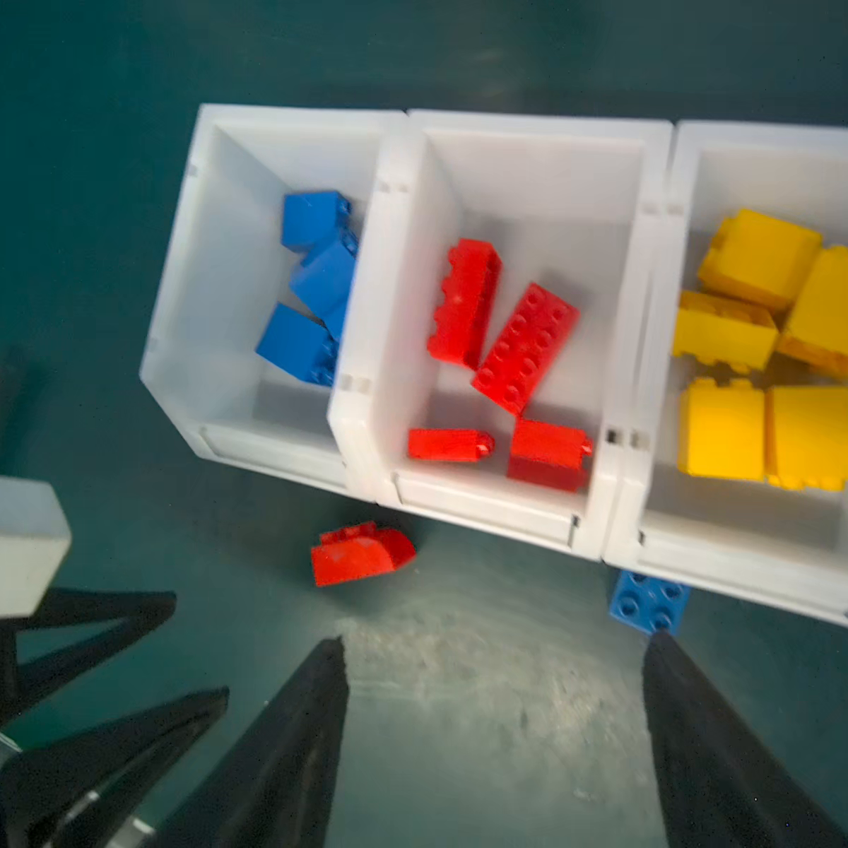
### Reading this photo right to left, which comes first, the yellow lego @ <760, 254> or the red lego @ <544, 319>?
the yellow lego

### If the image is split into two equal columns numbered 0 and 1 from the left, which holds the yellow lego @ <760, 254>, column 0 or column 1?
column 1

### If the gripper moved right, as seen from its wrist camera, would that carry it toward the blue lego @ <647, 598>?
yes

